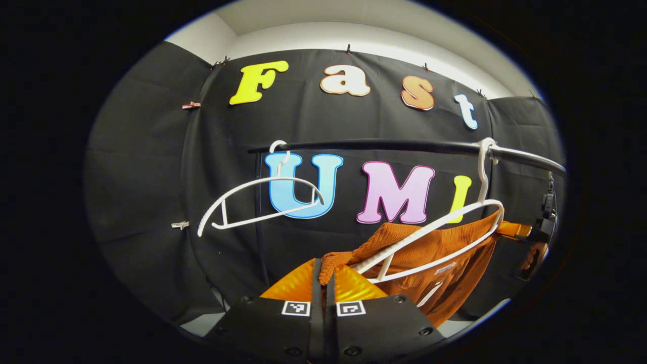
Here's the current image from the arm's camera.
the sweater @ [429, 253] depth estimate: 6 inches
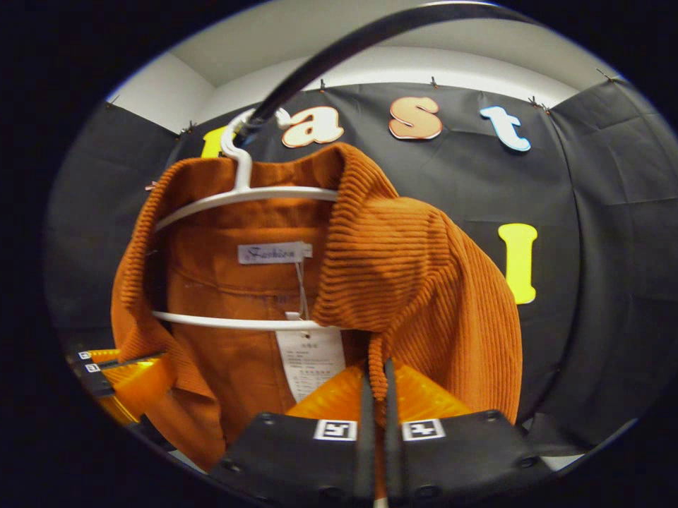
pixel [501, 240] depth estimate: 22 inches
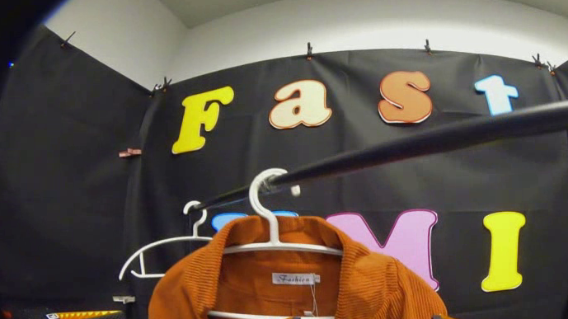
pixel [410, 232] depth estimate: 27 inches
